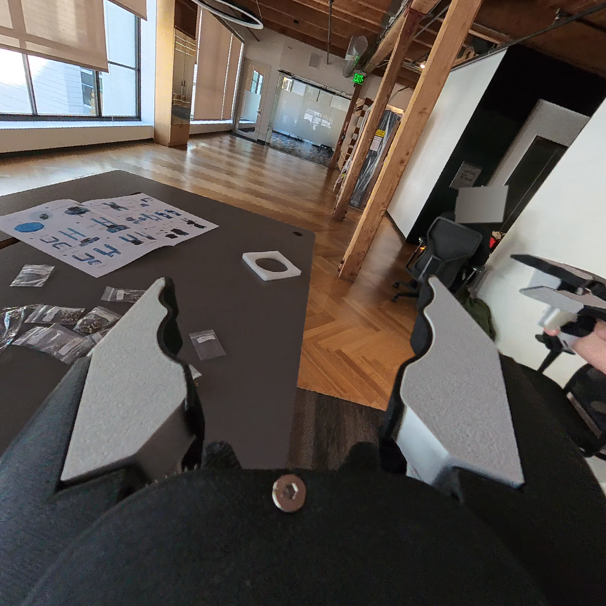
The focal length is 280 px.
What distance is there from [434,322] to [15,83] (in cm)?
538.6

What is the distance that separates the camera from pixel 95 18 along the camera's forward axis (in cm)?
373.7

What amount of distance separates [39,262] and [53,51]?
496.8 centimetres

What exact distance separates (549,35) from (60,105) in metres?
6.742

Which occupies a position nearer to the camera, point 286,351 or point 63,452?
point 63,452

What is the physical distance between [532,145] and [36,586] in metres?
6.274

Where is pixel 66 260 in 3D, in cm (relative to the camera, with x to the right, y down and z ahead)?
(-45.5, -8.2, 53.4)

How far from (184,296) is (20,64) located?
499.7 centimetres

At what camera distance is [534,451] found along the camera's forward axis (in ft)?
0.202

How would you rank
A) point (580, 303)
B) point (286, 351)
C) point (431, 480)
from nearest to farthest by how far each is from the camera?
point (431, 480)
point (580, 303)
point (286, 351)

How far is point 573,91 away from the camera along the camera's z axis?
159.81 inches

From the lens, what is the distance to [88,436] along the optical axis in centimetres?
6.3

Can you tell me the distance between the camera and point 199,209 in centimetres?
93.0

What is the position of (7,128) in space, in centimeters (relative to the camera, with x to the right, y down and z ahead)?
(-332.7, -197.0, 307.7)

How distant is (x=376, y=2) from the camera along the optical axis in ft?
14.714

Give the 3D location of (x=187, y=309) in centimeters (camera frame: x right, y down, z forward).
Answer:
(-21.8, 1.1, 53.0)

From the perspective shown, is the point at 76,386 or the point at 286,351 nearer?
the point at 76,386

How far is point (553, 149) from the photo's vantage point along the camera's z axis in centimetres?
449.2

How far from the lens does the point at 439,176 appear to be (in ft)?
15.760

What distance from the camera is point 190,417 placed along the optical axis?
0.236ft

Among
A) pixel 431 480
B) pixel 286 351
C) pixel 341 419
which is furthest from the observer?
pixel 341 419

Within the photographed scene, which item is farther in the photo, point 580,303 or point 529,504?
point 580,303

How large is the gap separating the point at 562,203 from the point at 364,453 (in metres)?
3.306
